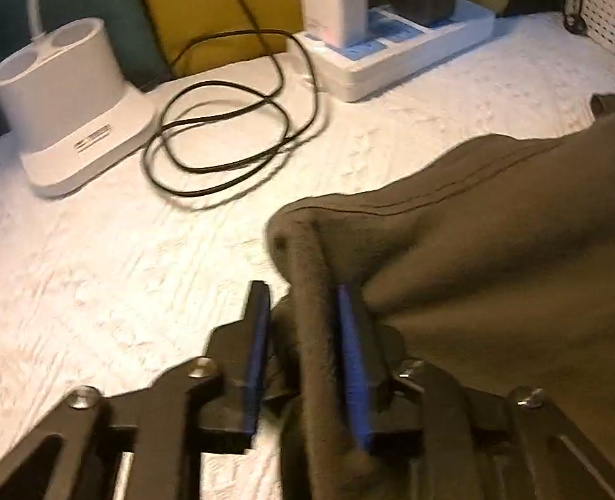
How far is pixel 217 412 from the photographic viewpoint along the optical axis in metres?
0.08

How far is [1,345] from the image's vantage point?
0.506 ft

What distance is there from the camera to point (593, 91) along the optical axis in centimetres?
24.6

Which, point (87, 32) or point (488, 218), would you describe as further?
point (87, 32)

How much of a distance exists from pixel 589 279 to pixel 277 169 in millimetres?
171

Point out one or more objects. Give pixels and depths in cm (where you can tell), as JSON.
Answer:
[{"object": "brown garment", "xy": [557, 283], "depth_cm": 14.0}, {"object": "power strip", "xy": [405, 55], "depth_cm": 24.5}, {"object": "coiled black cable", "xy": [228, 130]}]

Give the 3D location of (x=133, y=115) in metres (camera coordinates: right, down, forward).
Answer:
(-0.121, -0.090, 0.238)

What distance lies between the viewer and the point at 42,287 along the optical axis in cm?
17.5

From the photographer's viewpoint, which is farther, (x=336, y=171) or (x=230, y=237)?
(x=336, y=171)

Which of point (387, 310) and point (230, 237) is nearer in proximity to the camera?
point (387, 310)

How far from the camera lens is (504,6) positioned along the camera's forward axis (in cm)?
31.2

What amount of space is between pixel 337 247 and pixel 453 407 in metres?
0.09

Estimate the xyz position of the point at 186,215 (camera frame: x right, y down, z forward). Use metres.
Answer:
(-0.064, -0.017, 0.200)

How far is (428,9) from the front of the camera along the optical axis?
246mm

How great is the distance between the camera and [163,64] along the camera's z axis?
0.901 ft

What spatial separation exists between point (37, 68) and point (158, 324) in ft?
0.59

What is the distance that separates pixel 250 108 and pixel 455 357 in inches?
7.73

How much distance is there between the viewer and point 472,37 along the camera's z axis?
27.9 cm
